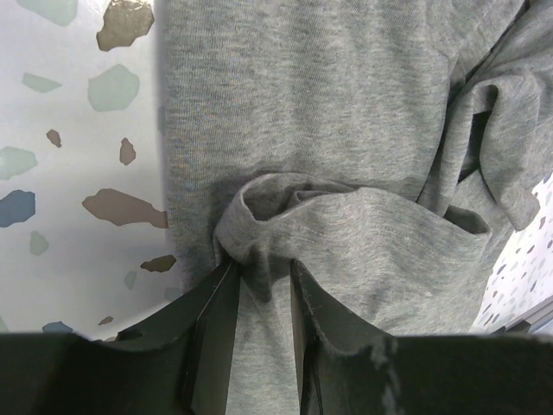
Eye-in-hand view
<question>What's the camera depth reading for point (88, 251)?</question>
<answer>114 millimeters</answer>
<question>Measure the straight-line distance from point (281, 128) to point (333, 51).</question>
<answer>34 millimeters</answer>
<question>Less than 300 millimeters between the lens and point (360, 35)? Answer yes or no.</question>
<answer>yes</answer>
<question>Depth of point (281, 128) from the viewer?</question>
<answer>129 millimeters</answer>
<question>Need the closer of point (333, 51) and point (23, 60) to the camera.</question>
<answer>point (23, 60)</answer>
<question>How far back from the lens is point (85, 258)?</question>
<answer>115 millimeters</answer>
